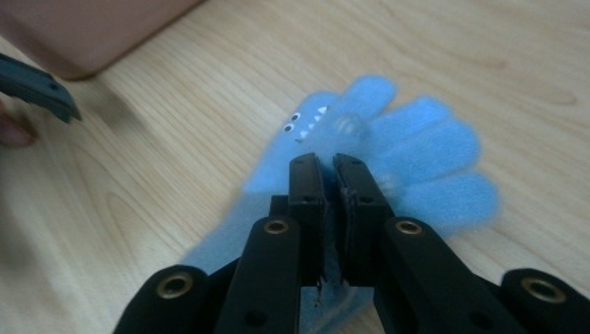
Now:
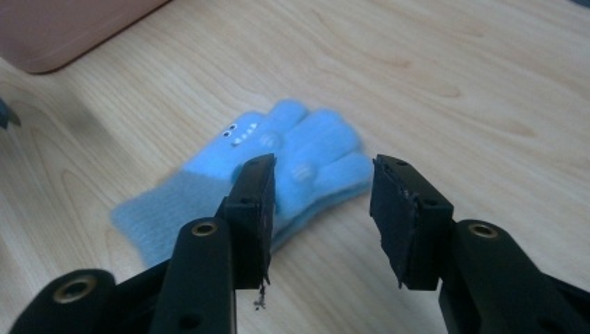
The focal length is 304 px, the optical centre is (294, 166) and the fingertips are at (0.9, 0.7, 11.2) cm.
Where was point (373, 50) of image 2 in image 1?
[459, 48]
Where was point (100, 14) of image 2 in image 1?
[142, 11]
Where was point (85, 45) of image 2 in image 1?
[124, 45]
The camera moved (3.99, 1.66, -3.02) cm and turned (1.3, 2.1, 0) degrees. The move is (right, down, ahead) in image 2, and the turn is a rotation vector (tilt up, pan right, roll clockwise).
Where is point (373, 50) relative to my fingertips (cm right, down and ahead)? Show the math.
In image 1: (459, 48)
Lens distortion: small
With the camera's turn undone = (459, 48) rotated by (-1.3, -2.1, 0) degrees = (444, 58)
Disparity in x = 444 − 373 = 71 px
Pixels from centre = 444 − 294 = 150 px
Depth = (focal length × move right − pixels from centre × move ahead) / disparity = (304 × 3.99 − 150 × (-3.02)) / 71 = (1212.96 − (-453)) / 71 = 1665.96 / 71 = 23.5 cm
Right of the camera = (x − centre x) × depth / focal length = (373 − 294) × 23.5 / 304 = 6.1 cm
Down from the camera = (y − centre y) × depth / focal length = (50 − 166) × 23.5 / 304 = -9.0 cm
Offset = (right, down, depth) − fingertips = (6.1, -9.0, 23.5) − (0.9, 0.7, 11.2) = (5.2, -9.7, 12.3) cm
Between the fingers? no
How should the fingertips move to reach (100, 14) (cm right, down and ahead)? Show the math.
In image 1: (142, 11)
Lens distortion: small
With the camera's turn undone = (142, 11) rotated by (-1.3, -2.1, 0) degrees = (130, 17)
Disparity in x = 130 − 100 = 30 px
Pixels from centre = 130 − 294 = -164 px
Depth = (focal length × move right − pixels from centre × move ahead) / disparity = (304 × 3.99 − (-164) × (-3.02)) / 30 = (1212.96 − 495.28) / 30 = 717.68 / 30 = 23.9 cm
Right of the camera ≈ -15.5 cm
Down from the camera ≈ -12.2 cm
Offset = (right, down, depth) − fingertips = (-15.5, -12.2, 23.9) − (0.9, 0.7, 11.2) = (-16.4, -12.9, 12.7) cm
Between the fingers? no
